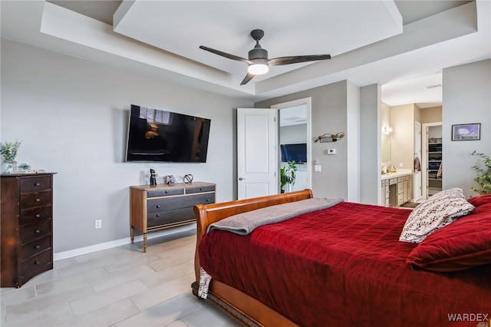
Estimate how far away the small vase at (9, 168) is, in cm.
264.8
